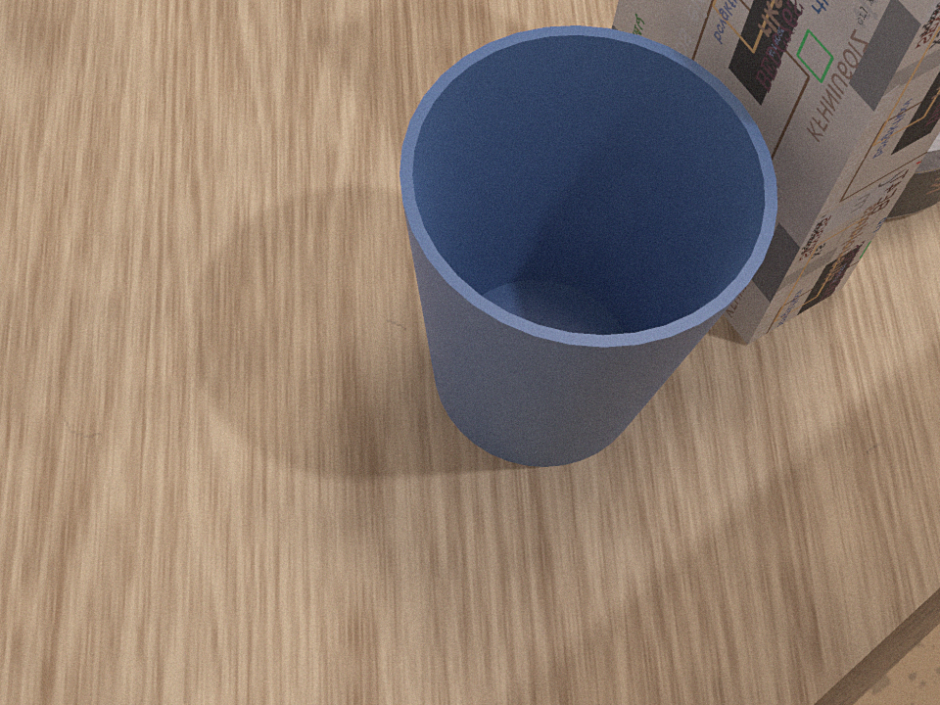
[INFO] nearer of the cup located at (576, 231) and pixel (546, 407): pixel (546, 407)
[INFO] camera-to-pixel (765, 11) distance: 356 millimetres
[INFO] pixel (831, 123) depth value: 355 millimetres
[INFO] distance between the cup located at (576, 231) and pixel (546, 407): 75 millimetres
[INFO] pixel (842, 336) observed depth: 451 millimetres
